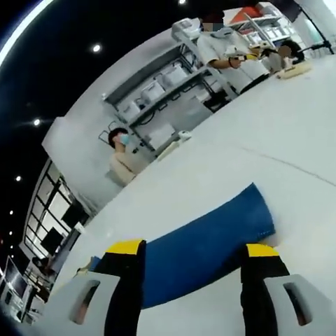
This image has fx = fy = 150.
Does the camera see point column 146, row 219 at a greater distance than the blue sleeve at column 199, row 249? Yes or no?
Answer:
yes
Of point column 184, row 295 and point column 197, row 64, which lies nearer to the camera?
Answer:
point column 184, row 295
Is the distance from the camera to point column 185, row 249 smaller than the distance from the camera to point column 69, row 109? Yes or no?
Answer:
yes
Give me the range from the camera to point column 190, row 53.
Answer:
2.16 metres
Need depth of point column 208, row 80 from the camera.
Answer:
2.27 metres
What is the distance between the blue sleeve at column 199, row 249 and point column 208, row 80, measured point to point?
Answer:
2.79 metres
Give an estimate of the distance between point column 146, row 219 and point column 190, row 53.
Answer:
2.96 metres
